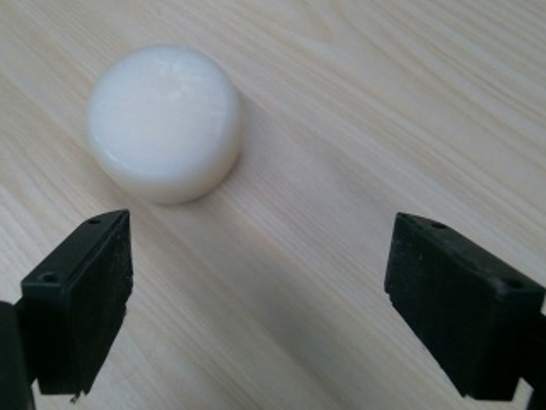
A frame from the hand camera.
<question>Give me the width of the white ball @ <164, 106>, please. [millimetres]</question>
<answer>61 mm</answer>
